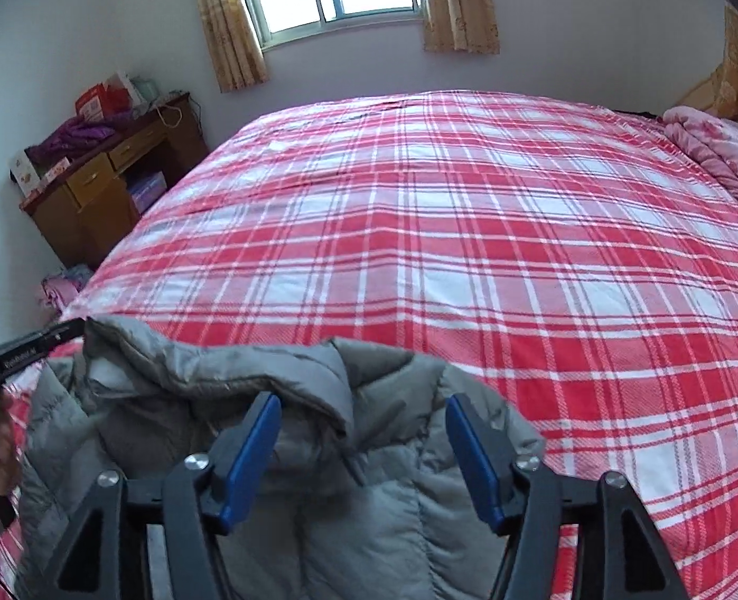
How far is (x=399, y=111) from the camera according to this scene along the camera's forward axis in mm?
771

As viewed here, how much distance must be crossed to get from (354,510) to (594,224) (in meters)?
0.414

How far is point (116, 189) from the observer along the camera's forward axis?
3.985 ft

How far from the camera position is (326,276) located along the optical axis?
340 millimetres

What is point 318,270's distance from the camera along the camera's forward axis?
1.151 ft

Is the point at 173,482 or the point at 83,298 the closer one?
the point at 173,482

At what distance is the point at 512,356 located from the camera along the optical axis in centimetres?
24.0

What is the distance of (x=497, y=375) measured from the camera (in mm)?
232

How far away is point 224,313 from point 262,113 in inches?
76.99

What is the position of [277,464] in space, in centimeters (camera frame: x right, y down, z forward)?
(-5.1, 9.2, 15.8)

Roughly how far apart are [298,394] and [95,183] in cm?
171.1

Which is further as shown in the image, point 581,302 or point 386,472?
point 581,302

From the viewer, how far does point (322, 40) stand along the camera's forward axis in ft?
4.658

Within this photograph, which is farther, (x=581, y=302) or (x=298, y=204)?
(x=298, y=204)

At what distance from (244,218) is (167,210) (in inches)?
10.67

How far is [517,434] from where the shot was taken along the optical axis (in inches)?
6.44

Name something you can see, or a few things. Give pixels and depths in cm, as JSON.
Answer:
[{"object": "grey puffer jacket", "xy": [369, 509], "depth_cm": 15.5}]

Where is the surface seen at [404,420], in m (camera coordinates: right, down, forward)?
(0.022, 0.073, 0.187)
